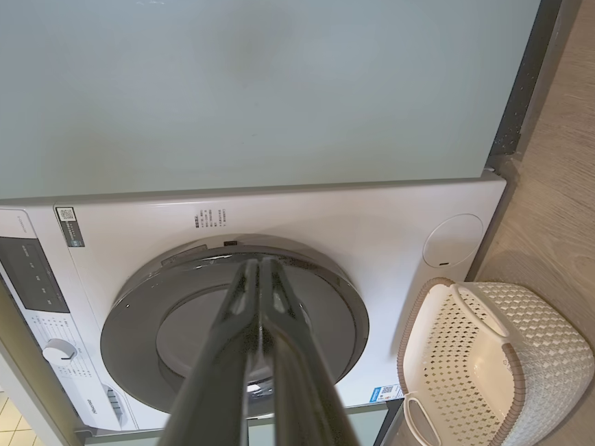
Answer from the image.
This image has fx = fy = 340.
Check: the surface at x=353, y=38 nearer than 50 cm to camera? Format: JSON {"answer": true}
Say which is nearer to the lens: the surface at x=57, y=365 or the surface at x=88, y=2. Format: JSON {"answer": "surface at x=88, y=2"}
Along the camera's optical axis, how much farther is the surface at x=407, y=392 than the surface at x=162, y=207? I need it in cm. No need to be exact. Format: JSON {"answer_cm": 21}
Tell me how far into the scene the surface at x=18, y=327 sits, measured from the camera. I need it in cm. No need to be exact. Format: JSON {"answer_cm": 53}
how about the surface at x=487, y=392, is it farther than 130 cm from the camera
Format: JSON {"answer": false}
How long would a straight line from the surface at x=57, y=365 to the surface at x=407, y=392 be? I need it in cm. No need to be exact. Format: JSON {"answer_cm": 67}
